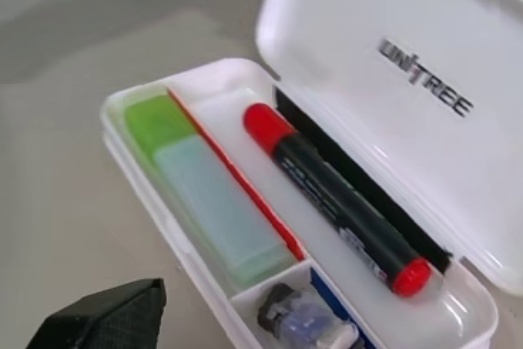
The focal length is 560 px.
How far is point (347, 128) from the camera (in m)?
0.26
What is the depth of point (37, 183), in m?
0.26
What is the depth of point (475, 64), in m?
0.21
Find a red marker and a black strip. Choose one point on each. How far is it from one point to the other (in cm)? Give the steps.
Red marker: pixel (369, 235), depth ~ 22.5 cm
Black strip: pixel (423, 244), depth ~ 22.5 cm
Gap across the image ~ 2.2 cm
Depth gap = 22.5 - 22.5 = 0.0 cm
Total distance = sqrt(gap across the image**2 + depth gap**2) = sqrt(2.2**2 + 0.0**2) = 2.2 cm
